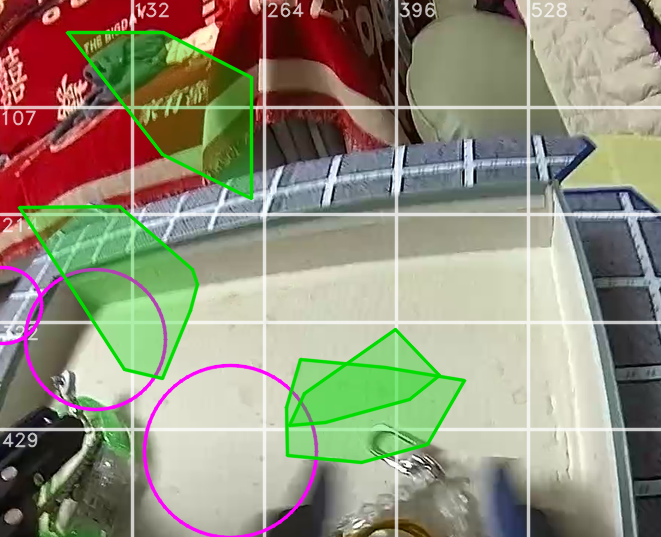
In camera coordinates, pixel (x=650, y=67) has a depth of 32.1 cm.
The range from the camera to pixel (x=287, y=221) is 20.6 cm.
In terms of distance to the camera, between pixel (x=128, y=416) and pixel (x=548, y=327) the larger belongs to pixel (x=128, y=416).
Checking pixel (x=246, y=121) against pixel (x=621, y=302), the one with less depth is pixel (x=621, y=302).
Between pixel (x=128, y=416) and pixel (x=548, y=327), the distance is 19.1 cm.
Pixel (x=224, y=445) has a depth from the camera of 16.9 cm.
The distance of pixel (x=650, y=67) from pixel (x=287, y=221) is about 36.4 cm.
